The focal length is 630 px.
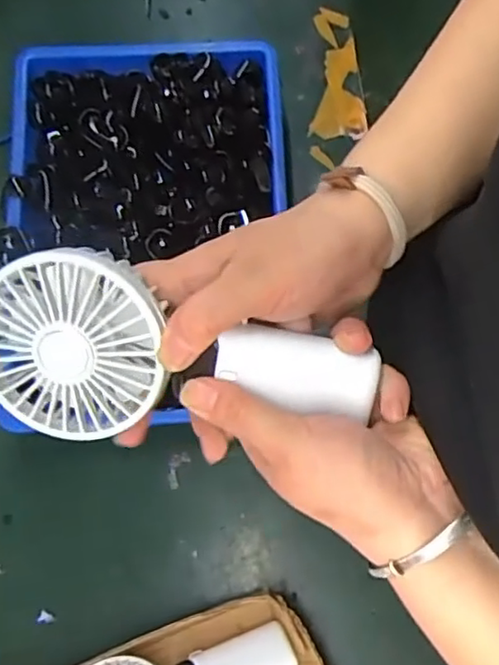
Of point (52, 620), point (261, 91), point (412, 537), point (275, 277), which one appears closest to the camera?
point (412, 537)

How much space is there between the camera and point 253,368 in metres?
0.29

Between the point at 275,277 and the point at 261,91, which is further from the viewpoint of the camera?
the point at 261,91

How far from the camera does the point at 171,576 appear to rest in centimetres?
53.8

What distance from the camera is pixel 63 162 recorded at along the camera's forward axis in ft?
1.98

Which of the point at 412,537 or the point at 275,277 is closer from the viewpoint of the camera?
the point at 412,537

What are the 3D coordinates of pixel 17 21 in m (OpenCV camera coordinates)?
(-0.242, -0.325, 0.717)

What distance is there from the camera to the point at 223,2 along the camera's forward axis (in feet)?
2.34

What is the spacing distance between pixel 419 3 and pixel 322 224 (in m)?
1.53

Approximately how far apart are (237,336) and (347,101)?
460mm

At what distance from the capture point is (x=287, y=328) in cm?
30.0

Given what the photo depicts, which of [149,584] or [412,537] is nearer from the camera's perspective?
[412,537]

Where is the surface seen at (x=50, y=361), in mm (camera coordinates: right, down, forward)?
(-89, 14, 292)

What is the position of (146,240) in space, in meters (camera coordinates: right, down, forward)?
(-0.089, -0.079, 0.569)

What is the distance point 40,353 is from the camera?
0.29 meters

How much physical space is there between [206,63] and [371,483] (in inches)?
19.17

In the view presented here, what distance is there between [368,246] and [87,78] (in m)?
0.44

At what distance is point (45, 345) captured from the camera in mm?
290

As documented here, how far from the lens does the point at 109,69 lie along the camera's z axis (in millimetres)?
637

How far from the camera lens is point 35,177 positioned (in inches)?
23.57

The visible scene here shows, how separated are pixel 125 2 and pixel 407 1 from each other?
1.08 metres

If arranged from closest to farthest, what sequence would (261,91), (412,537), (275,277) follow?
(412,537) < (275,277) < (261,91)

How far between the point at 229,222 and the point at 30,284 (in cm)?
28.8
